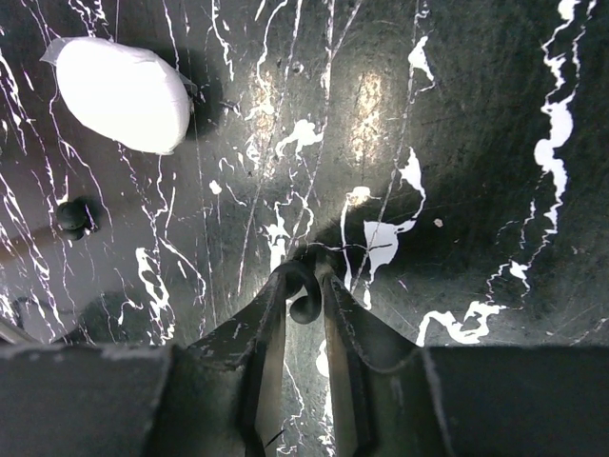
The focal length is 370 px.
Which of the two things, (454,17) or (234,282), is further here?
(234,282)

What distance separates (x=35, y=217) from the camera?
28.6cm

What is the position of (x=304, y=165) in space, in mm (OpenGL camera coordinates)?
(-1, 25, -141)

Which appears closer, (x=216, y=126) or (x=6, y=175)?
(x=216, y=126)

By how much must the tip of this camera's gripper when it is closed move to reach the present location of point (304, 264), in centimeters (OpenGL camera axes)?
(0.0, 0.6, -1.2)

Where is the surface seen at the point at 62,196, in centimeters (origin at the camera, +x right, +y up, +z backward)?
(-16.7, 2.4, -25.0)

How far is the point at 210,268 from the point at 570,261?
156 mm

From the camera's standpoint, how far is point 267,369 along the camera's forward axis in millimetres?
80

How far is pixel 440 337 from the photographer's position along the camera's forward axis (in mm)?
141

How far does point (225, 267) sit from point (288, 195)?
2.43 inches

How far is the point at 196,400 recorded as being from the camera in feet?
0.142

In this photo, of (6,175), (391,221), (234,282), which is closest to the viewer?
(391,221)

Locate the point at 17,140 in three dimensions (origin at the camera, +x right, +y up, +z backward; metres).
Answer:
(-0.197, 0.062, -0.250)

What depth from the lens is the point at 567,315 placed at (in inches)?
4.49

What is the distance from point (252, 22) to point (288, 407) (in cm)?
19.4

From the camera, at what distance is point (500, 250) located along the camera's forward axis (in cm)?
11.7

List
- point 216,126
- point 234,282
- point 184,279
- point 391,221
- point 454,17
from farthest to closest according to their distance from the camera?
point 184,279 → point 234,282 → point 216,126 → point 391,221 → point 454,17

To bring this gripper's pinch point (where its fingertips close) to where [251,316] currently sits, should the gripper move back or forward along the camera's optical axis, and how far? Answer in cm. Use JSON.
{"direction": "back", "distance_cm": 5.2}

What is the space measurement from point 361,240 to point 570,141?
2.82 inches

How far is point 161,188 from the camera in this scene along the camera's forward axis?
19.1cm

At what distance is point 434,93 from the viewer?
0.355 ft

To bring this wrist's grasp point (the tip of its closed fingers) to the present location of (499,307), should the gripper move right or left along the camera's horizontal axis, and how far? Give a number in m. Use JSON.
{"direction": "right", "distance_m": 0.066}

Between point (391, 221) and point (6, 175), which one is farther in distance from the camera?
point (6, 175)

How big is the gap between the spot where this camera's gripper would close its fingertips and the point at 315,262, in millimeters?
12

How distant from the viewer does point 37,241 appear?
0.302 meters

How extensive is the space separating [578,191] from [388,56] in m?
0.065
